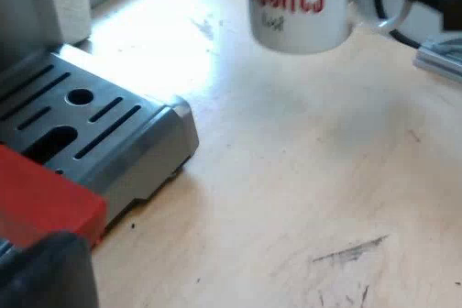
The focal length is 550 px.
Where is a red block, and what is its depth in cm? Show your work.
Position in the image: (35, 203)
Opposite edges: (16, 245), (53, 172)
Size in pixels = √((53 − 16)² + (245 − 172)²) = 82 px
Actual size ≈ 2.4 cm
Distance from the camera = focal length × actual size / size in pixels = 550 × 2.4 / 82 = 16.1 cm
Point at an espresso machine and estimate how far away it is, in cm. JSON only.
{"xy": [114, 139], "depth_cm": 38.1}
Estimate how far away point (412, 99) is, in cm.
57.0
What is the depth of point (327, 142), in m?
0.500
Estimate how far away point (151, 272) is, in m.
0.375
